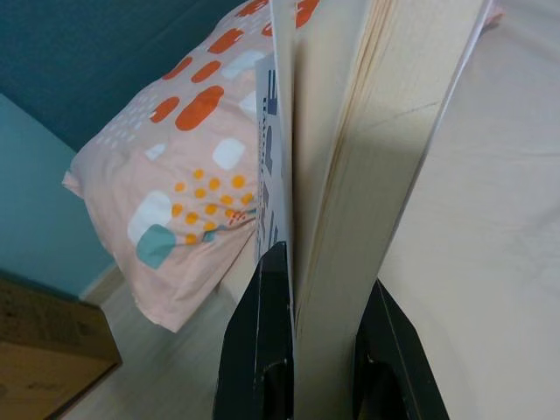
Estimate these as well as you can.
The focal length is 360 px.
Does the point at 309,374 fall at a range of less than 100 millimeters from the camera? yes
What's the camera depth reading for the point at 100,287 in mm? 997 millimeters
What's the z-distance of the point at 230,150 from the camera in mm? 429 millimeters
